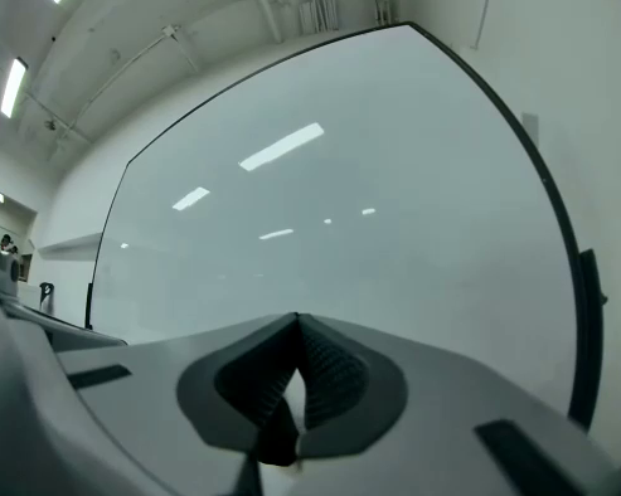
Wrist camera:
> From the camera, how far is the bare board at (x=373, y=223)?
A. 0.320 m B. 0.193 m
B
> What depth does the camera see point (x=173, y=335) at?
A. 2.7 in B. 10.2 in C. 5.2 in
B
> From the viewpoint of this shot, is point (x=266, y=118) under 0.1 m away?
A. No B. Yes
A
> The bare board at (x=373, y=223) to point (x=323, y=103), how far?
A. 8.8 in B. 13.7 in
A
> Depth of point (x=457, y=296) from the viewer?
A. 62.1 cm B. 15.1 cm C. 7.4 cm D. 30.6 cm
B
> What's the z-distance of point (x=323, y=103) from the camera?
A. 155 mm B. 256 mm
B
